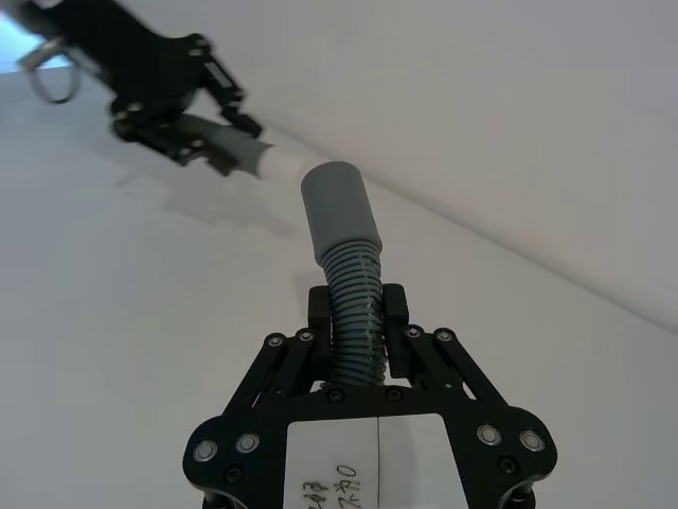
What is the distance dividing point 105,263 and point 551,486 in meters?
0.347

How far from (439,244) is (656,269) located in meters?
0.188

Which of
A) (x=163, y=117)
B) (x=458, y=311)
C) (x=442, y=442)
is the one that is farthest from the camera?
(x=458, y=311)

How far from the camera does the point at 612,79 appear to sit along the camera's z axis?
0.980 feet

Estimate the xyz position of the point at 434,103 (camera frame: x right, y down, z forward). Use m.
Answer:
(0.085, -0.137, 0.375)

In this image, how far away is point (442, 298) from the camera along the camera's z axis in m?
0.343

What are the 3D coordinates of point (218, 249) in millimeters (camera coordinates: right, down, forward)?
(-104, -4, 353)

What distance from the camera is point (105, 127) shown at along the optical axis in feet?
1.546

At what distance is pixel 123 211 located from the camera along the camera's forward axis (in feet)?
1.230

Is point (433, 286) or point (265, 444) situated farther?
point (433, 286)

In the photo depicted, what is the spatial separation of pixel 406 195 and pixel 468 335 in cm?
18.2

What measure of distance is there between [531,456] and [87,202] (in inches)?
15.96

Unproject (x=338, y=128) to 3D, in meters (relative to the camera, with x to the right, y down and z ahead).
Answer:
(-0.003, -0.135, 0.449)

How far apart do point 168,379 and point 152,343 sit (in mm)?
32

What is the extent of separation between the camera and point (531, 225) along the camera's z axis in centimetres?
39.6

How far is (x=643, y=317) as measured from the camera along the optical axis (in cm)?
36.4

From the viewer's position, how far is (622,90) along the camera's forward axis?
0.300m

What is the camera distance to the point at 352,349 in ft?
0.499

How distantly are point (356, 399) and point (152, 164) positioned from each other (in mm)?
394

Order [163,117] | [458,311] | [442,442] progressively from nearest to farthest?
1. [442,442]
2. [163,117]
3. [458,311]

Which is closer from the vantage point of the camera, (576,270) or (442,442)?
(442,442)

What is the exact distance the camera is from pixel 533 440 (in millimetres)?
106

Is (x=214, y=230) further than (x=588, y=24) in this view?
Yes
